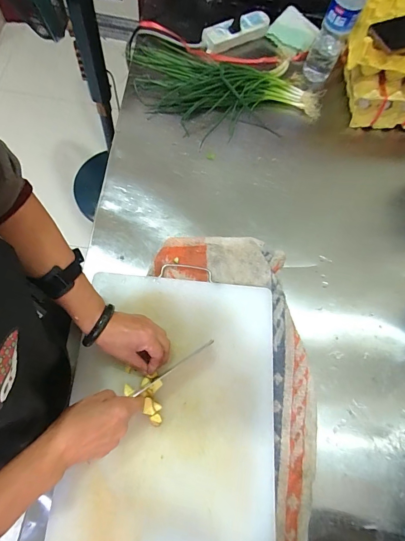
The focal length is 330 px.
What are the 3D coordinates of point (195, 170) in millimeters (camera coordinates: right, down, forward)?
(-16, -212, 701)

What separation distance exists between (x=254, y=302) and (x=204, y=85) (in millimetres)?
504

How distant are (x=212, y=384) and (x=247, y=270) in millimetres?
220

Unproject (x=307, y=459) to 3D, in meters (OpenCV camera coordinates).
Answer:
(0.166, 0.300, 0.515)

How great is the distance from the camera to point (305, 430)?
1.748ft

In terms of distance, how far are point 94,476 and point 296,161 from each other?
2.298 feet

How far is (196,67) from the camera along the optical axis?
769 millimetres

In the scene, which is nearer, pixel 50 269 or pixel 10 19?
pixel 50 269

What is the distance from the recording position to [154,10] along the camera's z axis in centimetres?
99.8

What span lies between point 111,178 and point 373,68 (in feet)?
1.84

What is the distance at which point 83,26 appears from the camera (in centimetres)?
90.6

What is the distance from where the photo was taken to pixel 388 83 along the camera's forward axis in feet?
2.25

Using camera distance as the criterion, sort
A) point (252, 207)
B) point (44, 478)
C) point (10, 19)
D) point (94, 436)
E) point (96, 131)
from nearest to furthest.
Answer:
1. point (44, 478)
2. point (94, 436)
3. point (252, 207)
4. point (96, 131)
5. point (10, 19)

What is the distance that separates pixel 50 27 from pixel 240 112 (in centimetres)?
44.3

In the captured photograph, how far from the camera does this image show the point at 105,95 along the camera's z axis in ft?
3.70

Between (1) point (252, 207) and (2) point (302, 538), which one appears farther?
(1) point (252, 207)

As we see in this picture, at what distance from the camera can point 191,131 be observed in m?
0.73

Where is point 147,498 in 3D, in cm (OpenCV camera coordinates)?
(-8.0, 32.7, 45.8)

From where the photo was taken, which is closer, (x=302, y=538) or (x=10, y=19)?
(x=302, y=538)

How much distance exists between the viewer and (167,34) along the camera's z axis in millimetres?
802

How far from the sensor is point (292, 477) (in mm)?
505

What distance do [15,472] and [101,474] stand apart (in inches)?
7.13

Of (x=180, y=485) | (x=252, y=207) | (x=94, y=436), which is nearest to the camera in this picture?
(x=94, y=436)
